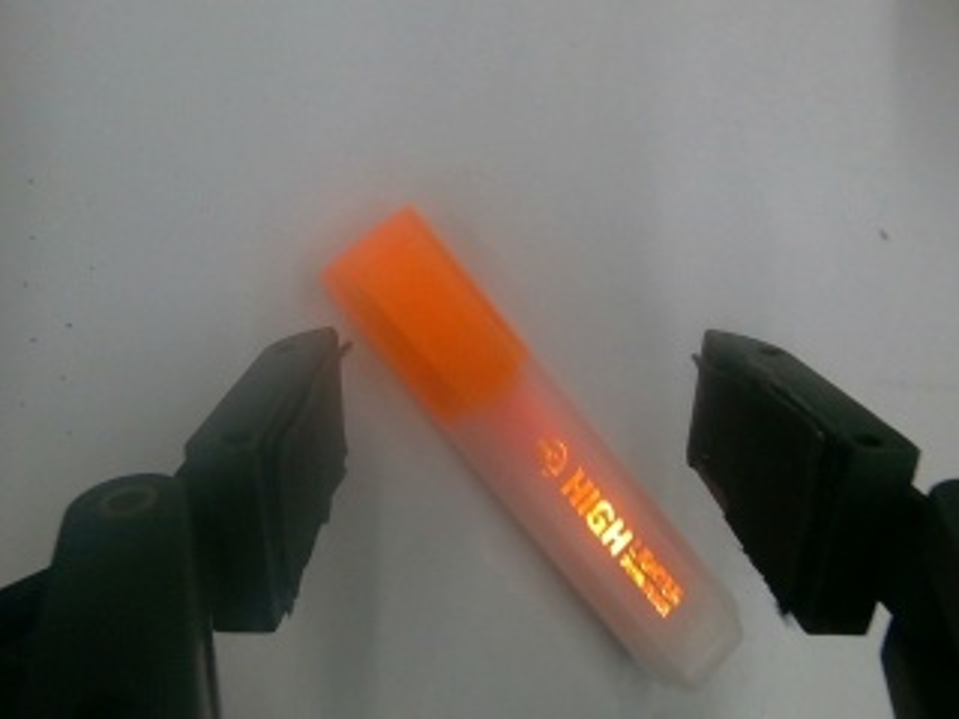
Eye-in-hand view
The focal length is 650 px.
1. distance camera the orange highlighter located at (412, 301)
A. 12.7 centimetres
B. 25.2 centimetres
A.
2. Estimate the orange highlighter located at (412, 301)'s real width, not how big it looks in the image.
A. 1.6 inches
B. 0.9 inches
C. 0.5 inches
B.
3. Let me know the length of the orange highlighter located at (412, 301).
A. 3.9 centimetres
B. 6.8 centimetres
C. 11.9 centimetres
C.
